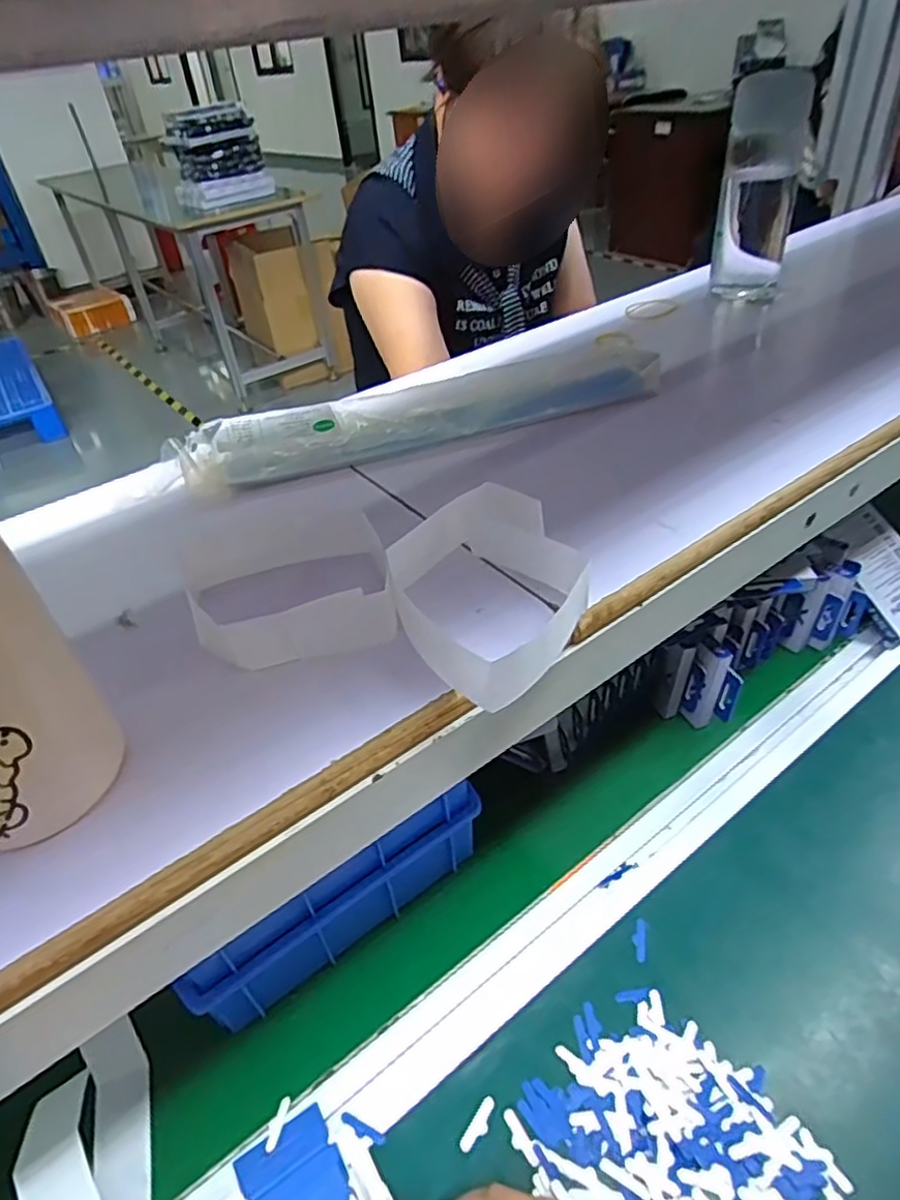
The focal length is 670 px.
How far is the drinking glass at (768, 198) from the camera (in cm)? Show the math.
Edges: (777, 68), (744, 300)
Physical size ~ 19.2 cm
Apparent size = sqrt((777 - 744)**2 + (300 - 68)**2) = 234 px
Depth = focal length * physical size / apparent size = 670 * 19.2 / 234 = 55.0 cm
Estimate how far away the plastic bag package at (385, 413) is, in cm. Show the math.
Edges: (179, 467), (659, 357)
Physical size ~ 33.7 cm
Apparent size = sqrt((659 - 179)**2 + (467 - 357)**2) = 492 px
Depth = focal length * physical size / apparent size = 670 * 33.7 / 492 = 45.9 cm
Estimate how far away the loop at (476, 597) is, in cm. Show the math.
Edges: (417, 525), (542, 678)
Physical size ~ 8.9 cm
Apparent size = sqrt((542 - 417)**2 + (678 - 525)**2) = 198 px
Depth = focal length * physical size / apparent size = 670 * 8.9 / 198 = 30.1 cm
